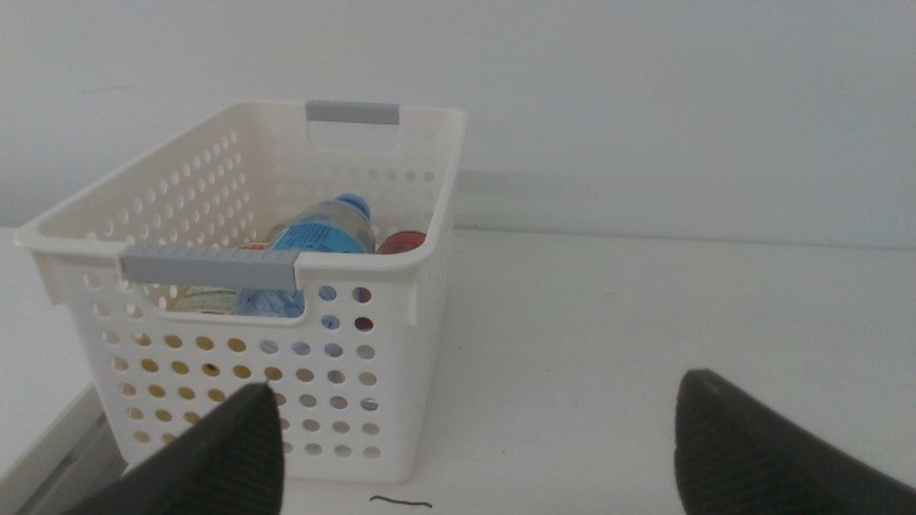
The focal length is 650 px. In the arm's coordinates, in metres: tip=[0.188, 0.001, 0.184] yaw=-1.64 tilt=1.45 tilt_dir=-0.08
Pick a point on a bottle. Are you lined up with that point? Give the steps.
Bottle: pixel (329, 229)
Spot straight below the gripper: below the picture
Gap right in the picture ≈ -0.073 m
Gap up in the picture ≈ 0.258 m
Picture right, in the arm's axes = (cos(yaw), sin(yaw)) = (cos(-1.64), sin(-1.64)) = (-0.069, -0.998)
Picture up, in the arm's axes = (-sin(yaw), cos(yaw)) = (0.998, -0.069)
Move = gap right × picture right + gap up × picture up = -0.073 × (-0.069, -0.998) + 0.258 × (0.998, -0.069) = (0.263, 0.055) m
Goal = tip + move = (0.188, 0.001) + (0.263, 0.055) = (0.451, 0.056) m
Length of the move = √(0.263² + 0.055²) = 0.269 m
Lined up (within 0.02 m)? 0.269 ≥ 0.02, so no
